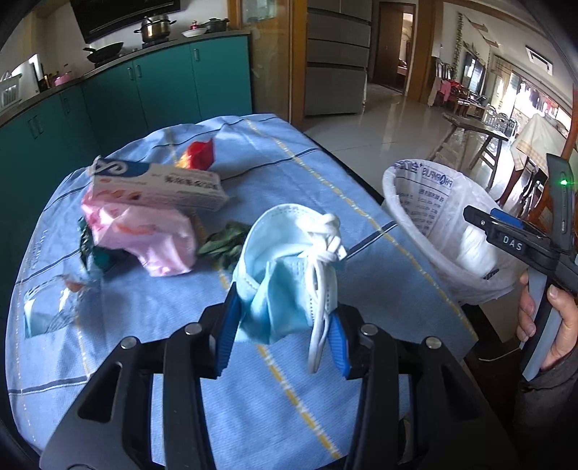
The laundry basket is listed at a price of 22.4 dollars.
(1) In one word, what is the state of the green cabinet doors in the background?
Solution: Shut
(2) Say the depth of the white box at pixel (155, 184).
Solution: 165 mm
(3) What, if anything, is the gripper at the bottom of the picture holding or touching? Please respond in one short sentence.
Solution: The gripper is holding a crumpled, light blue and white item that resembles a plastic bag.
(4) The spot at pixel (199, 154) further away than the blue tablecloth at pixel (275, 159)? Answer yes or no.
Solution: no
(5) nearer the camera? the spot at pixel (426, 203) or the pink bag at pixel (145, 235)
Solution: the pink bag
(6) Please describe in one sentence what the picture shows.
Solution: The picture shows a black gripper above a cloth-covered table with several crumpled items on it, beside a white basket and a second gripping device held by a person, with a kitchen area in the background.
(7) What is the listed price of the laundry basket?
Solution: 22.4 dollars
